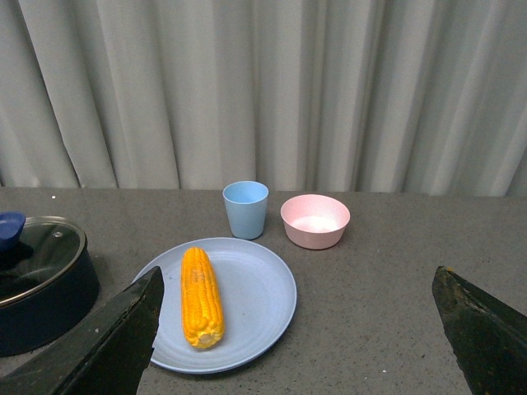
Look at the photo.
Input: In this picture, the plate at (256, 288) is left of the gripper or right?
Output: left
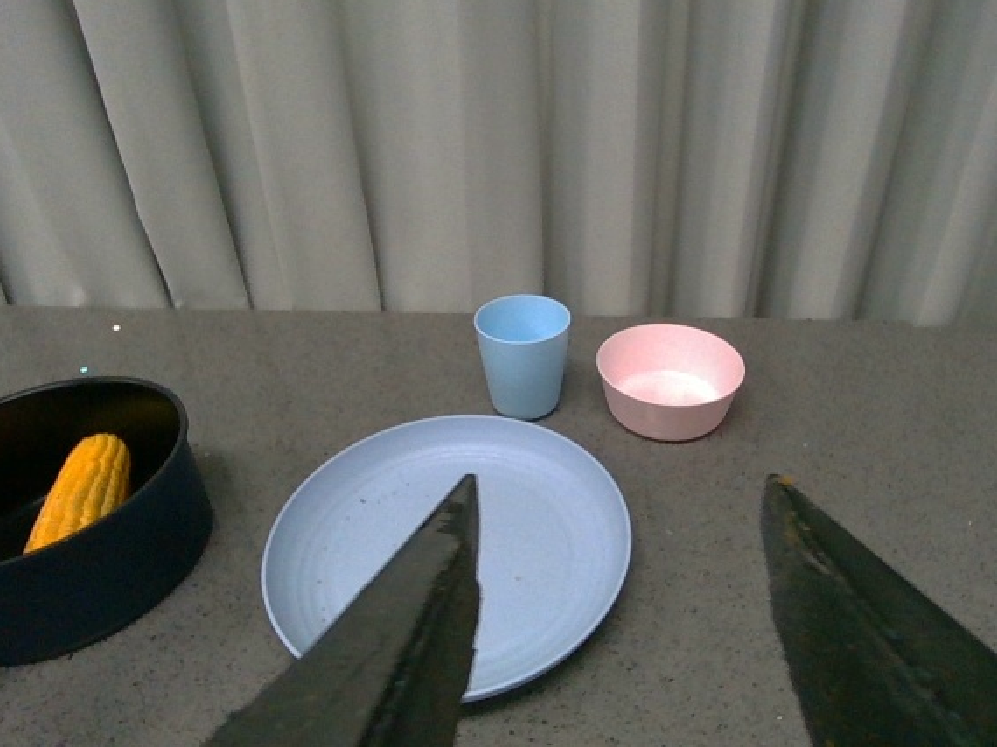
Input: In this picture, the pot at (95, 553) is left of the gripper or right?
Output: left
